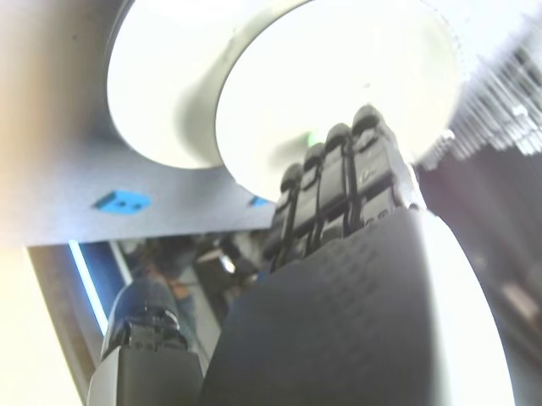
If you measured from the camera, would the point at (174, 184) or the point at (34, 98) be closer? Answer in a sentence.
Pretty sure it's the point at (34, 98).
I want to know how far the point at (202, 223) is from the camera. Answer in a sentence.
It's 45.9 cm away.
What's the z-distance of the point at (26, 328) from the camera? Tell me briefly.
39.0 cm.
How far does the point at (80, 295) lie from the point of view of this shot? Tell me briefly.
About 46.3 cm.
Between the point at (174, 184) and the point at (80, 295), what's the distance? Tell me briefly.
About 32.8 cm apart.
